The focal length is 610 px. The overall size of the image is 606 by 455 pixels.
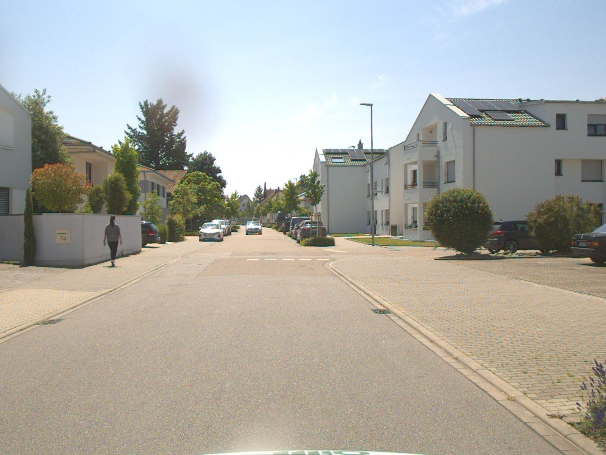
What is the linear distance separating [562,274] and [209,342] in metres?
11.2

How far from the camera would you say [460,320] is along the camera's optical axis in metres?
9.45

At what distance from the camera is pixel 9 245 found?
21684 millimetres

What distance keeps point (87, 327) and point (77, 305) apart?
2.96 meters

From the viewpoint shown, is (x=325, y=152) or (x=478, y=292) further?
(x=325, y=152)

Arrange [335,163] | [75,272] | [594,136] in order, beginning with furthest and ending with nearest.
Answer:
1. [335,163]
2. [594,136]
3. [75,272]

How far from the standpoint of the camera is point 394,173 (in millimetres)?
56469

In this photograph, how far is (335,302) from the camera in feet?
39.1

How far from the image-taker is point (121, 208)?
1118 inches

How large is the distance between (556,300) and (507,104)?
117ft

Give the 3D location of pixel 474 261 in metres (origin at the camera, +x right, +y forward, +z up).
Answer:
(5.94, 21.29, -1.12)

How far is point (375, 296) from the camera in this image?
12.8m

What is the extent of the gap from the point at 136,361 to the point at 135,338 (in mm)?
1594

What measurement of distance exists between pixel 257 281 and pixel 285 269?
12.8 feet

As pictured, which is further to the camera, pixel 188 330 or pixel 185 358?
pixel 188 330

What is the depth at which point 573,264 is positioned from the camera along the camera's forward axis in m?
18.9

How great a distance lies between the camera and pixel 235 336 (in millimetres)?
8189

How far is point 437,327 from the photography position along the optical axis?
9.09 metres

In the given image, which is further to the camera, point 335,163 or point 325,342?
point 335,163

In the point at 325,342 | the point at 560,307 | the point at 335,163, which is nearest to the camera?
the point at 325,342

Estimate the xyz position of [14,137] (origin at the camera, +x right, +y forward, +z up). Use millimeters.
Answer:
(-12182, 25490, 3623)

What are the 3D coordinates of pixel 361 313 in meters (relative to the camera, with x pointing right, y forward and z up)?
(1.00, 10.51, -1.39)

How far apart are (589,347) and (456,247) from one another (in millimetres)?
17455
